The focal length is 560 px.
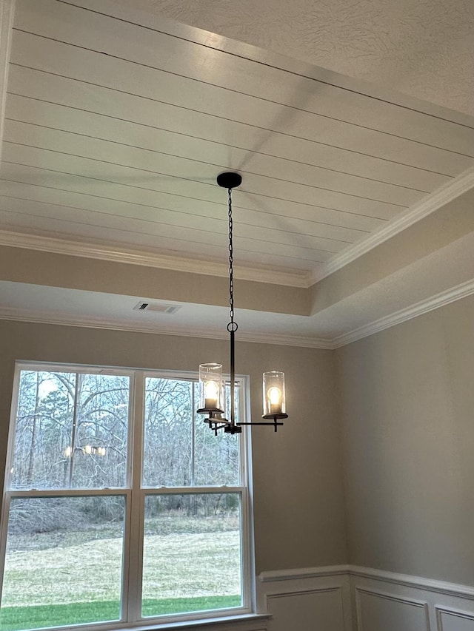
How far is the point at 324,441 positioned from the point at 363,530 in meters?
0.68

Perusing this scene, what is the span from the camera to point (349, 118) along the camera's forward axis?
2225 millimetres

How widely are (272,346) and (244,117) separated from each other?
2.32m

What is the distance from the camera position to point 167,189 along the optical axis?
2707 millimetres

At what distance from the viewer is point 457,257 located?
9.35ft

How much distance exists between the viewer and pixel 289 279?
12.4 feet

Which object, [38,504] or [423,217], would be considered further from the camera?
[38,504]

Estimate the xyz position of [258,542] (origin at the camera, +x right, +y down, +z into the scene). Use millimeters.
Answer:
(144, 1552, 3834)

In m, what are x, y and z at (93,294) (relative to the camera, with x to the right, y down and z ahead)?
(-0.84, -0.12, 3.30)

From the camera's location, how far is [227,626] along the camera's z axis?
3.56 m

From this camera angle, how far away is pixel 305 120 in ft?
7.36

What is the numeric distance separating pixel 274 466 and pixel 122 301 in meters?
1.64

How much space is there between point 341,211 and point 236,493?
7.05 feet

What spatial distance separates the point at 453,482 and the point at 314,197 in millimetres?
1840

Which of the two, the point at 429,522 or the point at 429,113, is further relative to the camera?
the point at 429,522

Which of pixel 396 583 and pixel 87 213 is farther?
pixel 396 583

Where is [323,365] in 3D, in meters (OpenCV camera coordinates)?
(0.68, 0.39, 4.42)

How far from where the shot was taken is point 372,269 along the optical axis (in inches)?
128

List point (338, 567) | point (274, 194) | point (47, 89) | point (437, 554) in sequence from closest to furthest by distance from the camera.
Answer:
point (47, 89) → point (274, 194) → point (437, 554) → point (338, 567)

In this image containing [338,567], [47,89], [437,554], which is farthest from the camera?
[338,567]

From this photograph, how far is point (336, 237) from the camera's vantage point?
3.22m

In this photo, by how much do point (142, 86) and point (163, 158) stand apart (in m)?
0.46

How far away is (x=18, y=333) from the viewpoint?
3.58 meters
